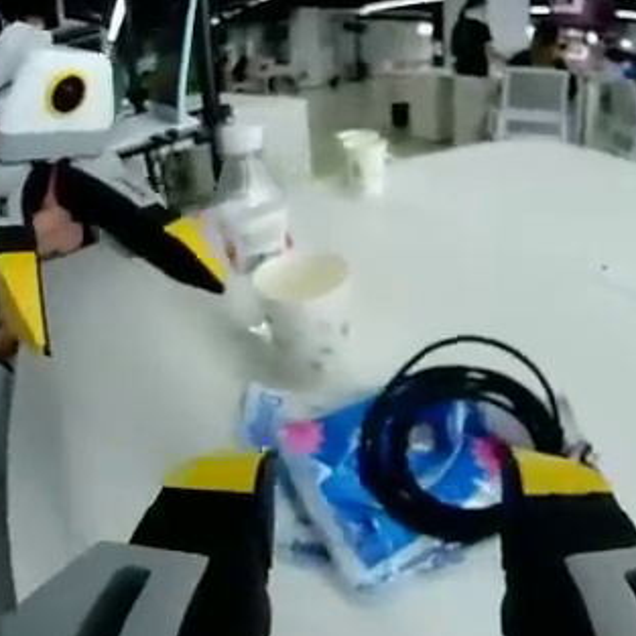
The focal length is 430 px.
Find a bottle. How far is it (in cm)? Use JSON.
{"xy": [248, 206], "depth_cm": 31.0}
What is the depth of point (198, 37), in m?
0.634
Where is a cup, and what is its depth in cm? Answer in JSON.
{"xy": [303, 289], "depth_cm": 28.3}
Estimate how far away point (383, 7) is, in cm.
467.8
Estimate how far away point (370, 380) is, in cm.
31.1
